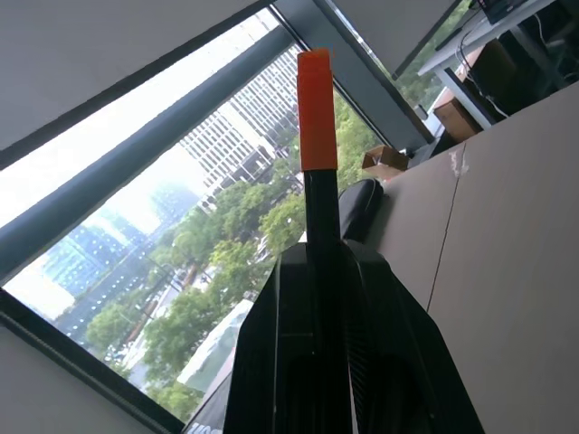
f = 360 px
Give the 3D distance separating pixel <91, 389> and pixel <374, 256>.
Answer: Straight-line distance, pixel <91, 389> to pixel <374, 256>: 38.5 in.
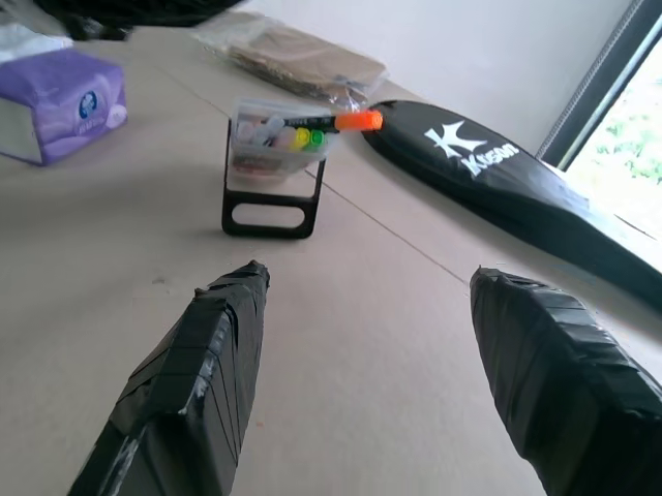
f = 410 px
Give the 3D distance separating pixel <549, 341> and pixel <498, 213>.
Answer: Straight-line distance, pixel <549, 341> to pixel <498, 213>: 14.3 in.
